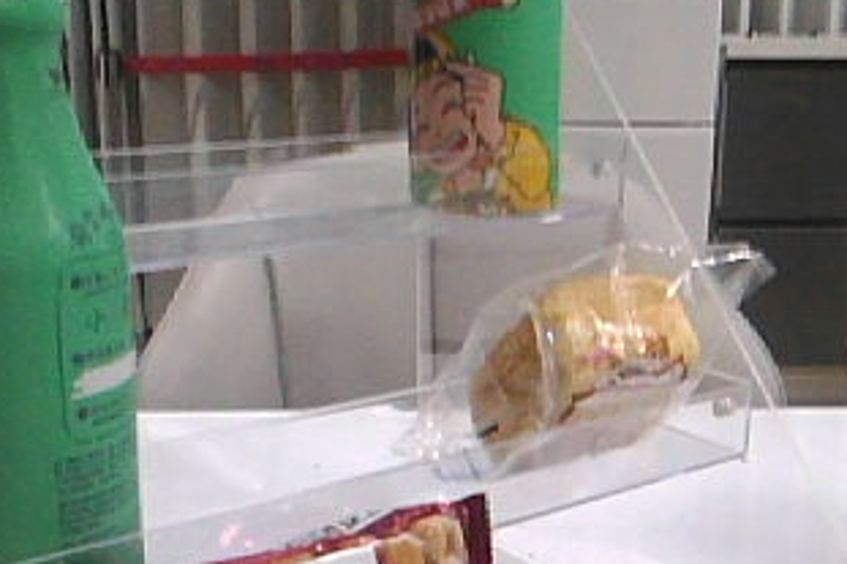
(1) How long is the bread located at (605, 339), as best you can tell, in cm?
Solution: 8.4
